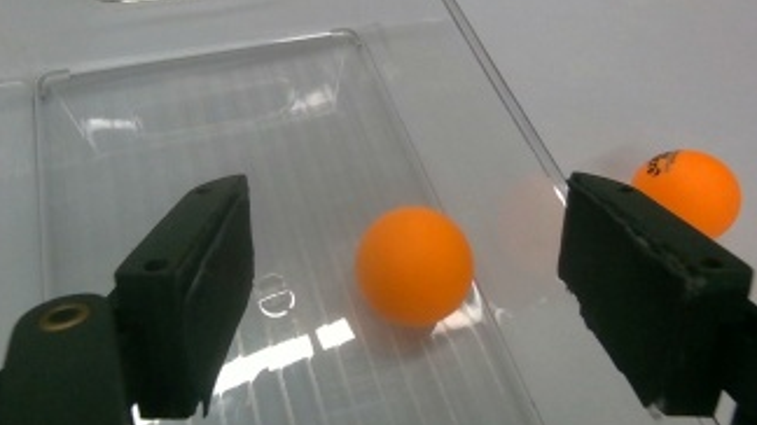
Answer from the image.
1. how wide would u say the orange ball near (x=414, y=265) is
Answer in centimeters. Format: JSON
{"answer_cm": 3.8}
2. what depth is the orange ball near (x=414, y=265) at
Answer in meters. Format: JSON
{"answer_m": 0.162}
